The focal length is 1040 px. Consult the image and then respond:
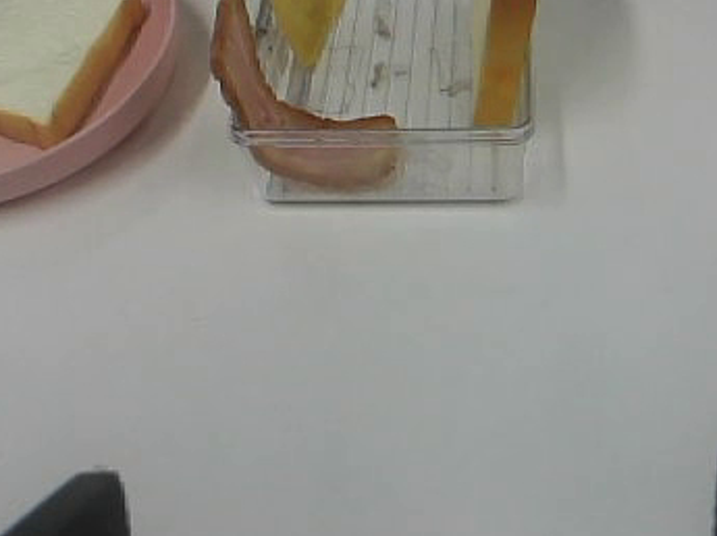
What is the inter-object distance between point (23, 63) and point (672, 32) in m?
0.328

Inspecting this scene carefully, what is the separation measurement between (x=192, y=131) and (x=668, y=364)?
0.256 metres

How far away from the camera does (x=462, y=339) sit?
0.424m

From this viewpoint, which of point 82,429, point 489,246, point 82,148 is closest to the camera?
point 82,429

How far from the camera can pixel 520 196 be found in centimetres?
47.1

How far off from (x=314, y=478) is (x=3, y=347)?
149mm

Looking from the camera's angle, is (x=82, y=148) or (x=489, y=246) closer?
(x=489, y=246)

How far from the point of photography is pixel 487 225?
18.21 inches

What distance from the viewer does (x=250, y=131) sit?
1.473 ft

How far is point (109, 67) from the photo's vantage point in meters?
0.534

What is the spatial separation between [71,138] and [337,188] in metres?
0.126

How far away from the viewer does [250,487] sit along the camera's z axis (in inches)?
15.41

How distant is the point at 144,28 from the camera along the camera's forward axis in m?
0.558

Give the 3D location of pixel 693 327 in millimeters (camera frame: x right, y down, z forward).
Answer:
(136, 24, 418)

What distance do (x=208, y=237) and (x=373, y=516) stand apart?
0.159 metres

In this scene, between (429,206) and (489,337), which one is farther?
(429,206)

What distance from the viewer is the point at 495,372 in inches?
16.23

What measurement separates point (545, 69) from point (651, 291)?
14.9 centimetres

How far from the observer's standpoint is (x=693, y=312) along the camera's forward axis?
0.422 m

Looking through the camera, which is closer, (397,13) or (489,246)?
(489,246)

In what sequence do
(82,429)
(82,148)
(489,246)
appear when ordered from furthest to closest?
(82,148)
(489,246)
(82,429)

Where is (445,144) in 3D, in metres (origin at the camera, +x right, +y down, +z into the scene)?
(0.038, -0.053, 0.444)

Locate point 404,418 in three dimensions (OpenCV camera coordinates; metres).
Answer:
(0.018, 0.059, 0.403)
